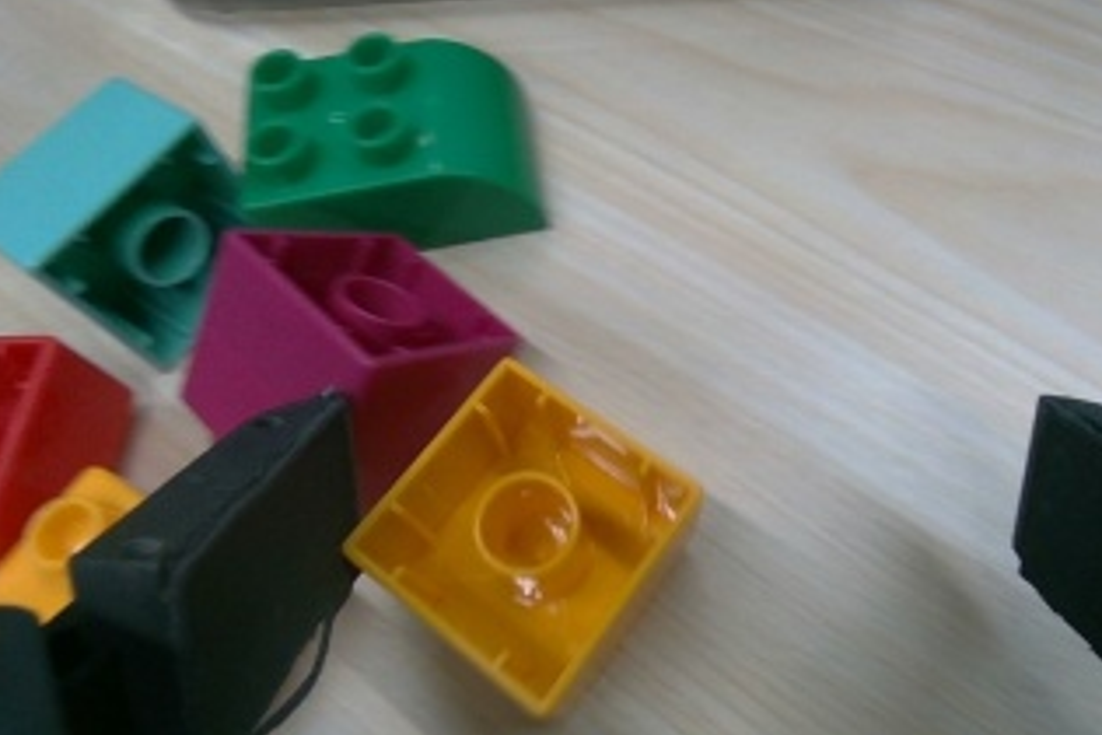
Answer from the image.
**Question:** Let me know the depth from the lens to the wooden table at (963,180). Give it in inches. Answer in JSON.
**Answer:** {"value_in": 5.5}

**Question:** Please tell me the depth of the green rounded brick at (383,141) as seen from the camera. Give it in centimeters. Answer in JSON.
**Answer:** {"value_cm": 11.9}

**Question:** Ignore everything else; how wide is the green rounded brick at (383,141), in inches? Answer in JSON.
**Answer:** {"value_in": 1.2}

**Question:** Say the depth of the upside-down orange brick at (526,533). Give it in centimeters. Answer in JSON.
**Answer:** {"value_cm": 10.1}

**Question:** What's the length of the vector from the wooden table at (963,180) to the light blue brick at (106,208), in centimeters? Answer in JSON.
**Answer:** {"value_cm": 14.0}

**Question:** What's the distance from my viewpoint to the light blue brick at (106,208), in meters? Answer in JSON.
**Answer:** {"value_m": 0.108}

